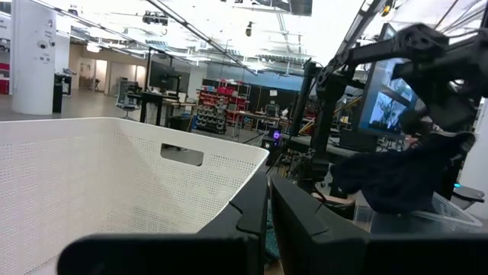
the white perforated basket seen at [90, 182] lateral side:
Left.
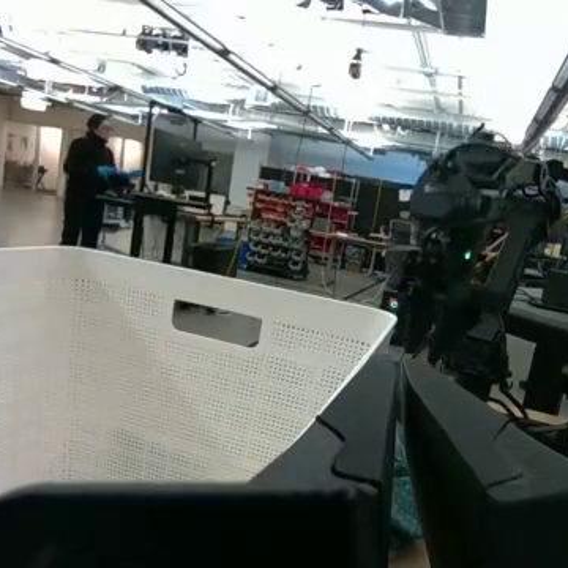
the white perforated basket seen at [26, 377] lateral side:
Left.
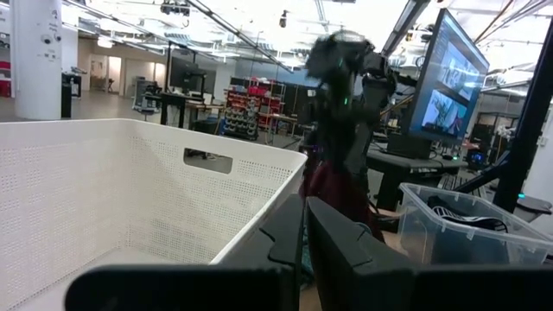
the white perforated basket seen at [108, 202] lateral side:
Left.
